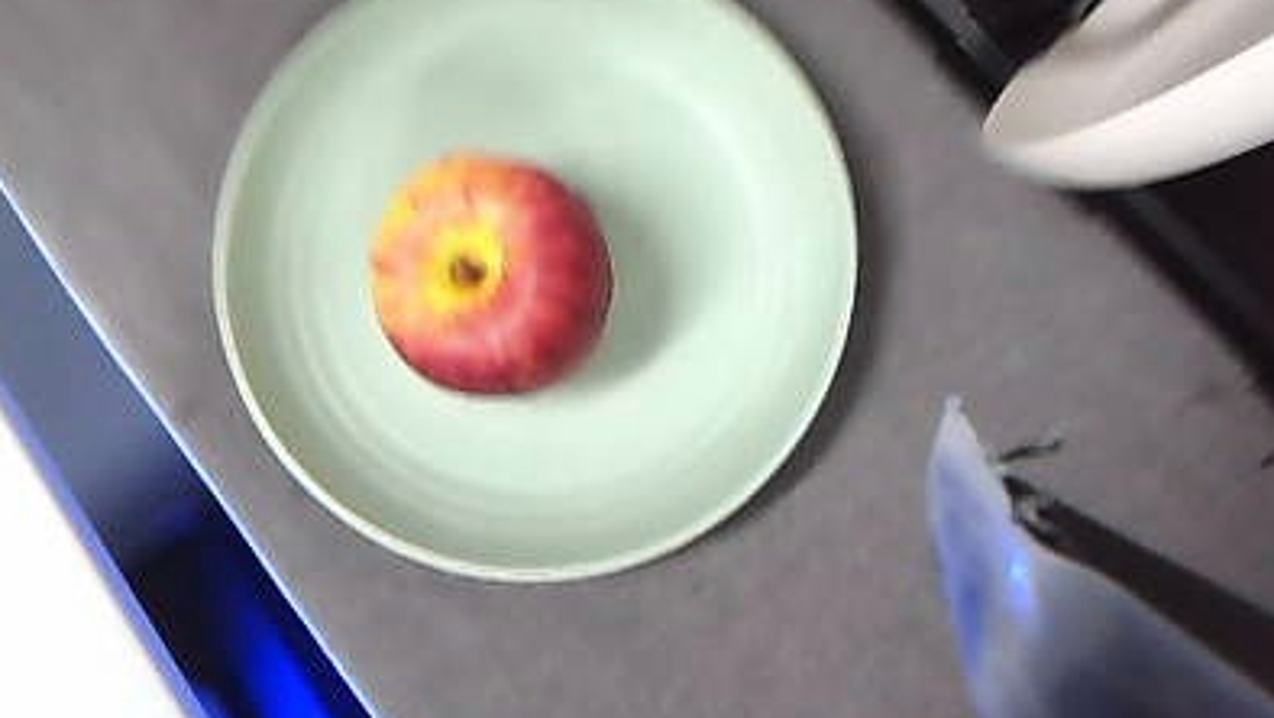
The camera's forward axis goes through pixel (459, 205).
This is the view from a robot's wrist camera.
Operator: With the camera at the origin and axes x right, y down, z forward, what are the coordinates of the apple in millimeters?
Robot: (8, 15, 410)
